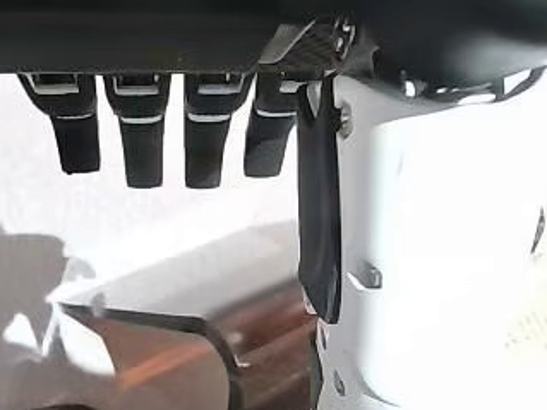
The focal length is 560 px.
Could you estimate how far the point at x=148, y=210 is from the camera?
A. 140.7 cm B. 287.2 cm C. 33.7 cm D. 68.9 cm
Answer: D. 68.9 cm
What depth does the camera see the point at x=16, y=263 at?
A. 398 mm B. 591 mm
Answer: B. 591 mm
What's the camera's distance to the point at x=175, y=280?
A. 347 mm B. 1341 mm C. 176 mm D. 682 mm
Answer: D. 682 mm
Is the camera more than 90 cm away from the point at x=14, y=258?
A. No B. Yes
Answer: A. No
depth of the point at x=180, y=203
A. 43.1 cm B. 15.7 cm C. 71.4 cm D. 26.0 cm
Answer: C. 71.4 cm
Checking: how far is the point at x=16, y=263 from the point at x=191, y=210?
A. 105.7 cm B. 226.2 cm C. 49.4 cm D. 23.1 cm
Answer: D. 23.1 cm
